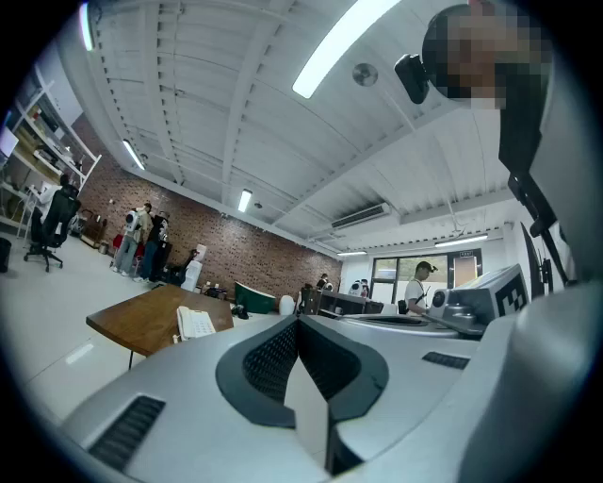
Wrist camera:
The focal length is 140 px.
Work out whether the phone at (195, 324) or the spot at pixel (411, 138) is the more distant one.
spot at pixel (411, 138)
I need to know: is the spot at pixel (218, 278) over 5 metres from the camera? (Y/N)
N
How far do you reckon the spot at pixel (197, 210) is from the phone at (195, 324)? I need it in m. Digits only.
4.11
Find the distance between the spot at pixel (197, 210) and the camera. I need it in m. Digits only.
3.51
Depth reading at the spot at pixel (215, 319)? I need it in m. Digits only.
0.73
Based on this photo, what's the distance between the spot at pixel (273, 208) and the spot at pixel (215, 319)? I need it in m. Digits only.
3.38
Find the difference in distance from the camera, the spot at pixel (274, 219) versus the spot at pixel (232, 163). I need it in m. Digits only.
1.95
